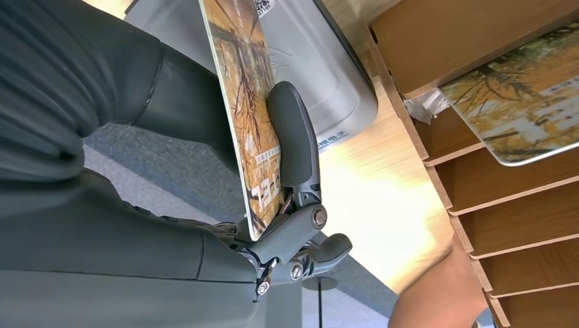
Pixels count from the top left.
[INFO] distant one of the spot at pixel 371,30, the spot at pixel 323,139: The spot at pixel 323,139.
[INFO] the spot at pixel 434,277 depth estimate: 35 cm.
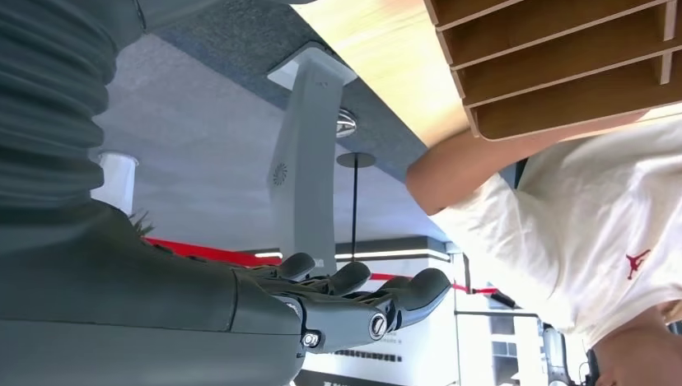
[INFO] distant one of the spot at pixel 670,253, the spot at pixel 489,152: The spot at pixel 670,253.
[INFO] the spot at pixel 458,44 depth estimate: 22 cm.
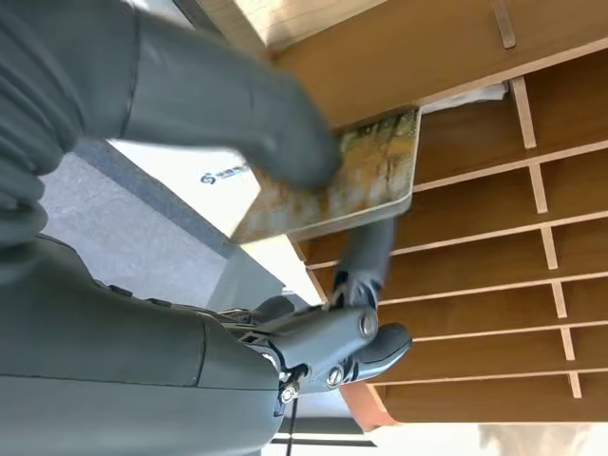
[INFO] distant one of the spot at pixel 313,204, the spot at pixel 408,56: The spot at pixel 408,56.
[INFO] the spot at pixel 389,191 depth estimate: 10 cm.
